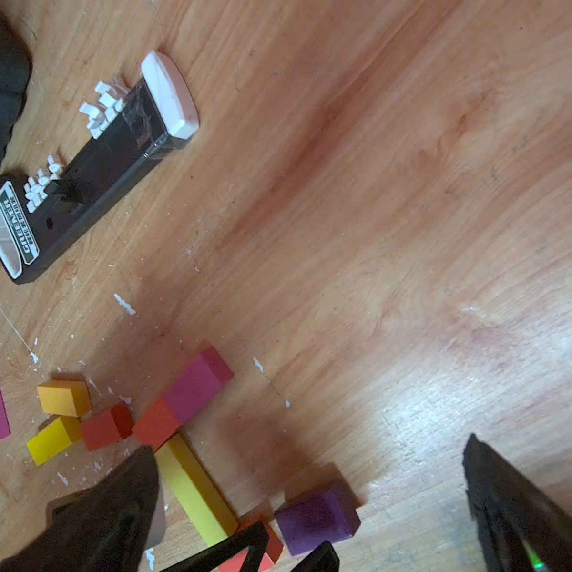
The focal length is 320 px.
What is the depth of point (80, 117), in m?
0.272
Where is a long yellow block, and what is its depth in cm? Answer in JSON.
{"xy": [186, 479], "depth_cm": 26.9}
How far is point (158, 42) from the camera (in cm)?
22.7
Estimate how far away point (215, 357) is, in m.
0.247
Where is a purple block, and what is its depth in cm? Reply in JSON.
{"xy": [322, 517], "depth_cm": 21.8}
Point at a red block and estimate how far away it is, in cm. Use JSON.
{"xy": [107, 427], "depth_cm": 30.2}
